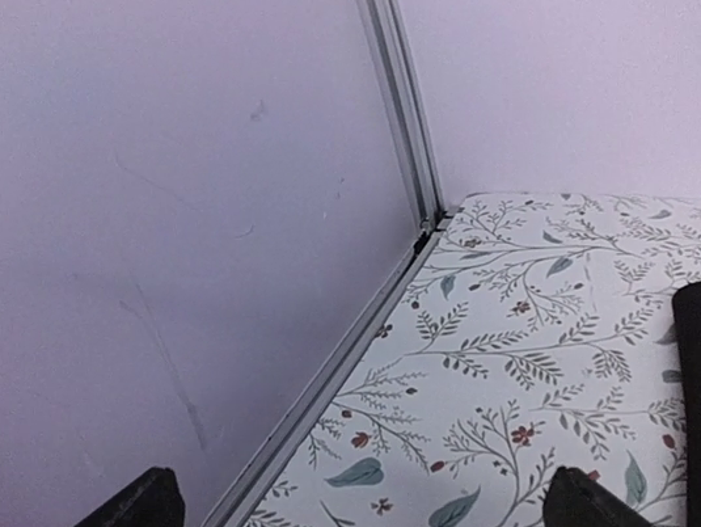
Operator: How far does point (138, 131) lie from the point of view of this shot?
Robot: That's 233 mm.
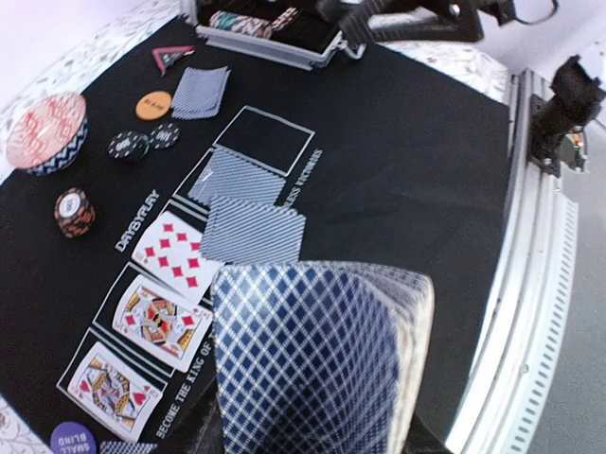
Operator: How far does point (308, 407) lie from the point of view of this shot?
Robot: That's 60 mm.
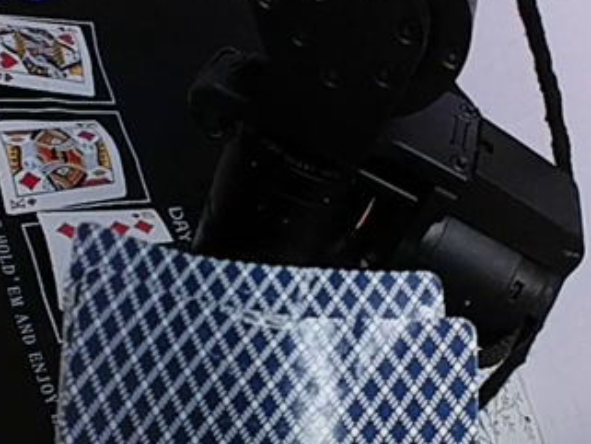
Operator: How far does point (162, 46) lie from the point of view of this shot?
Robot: That's 470 mm.
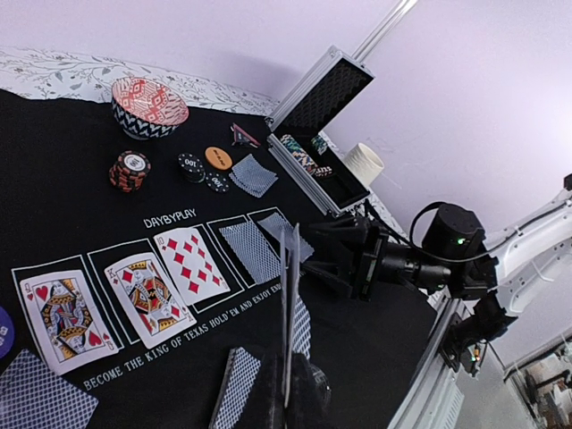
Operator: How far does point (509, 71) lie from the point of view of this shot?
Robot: That's 600 mm.
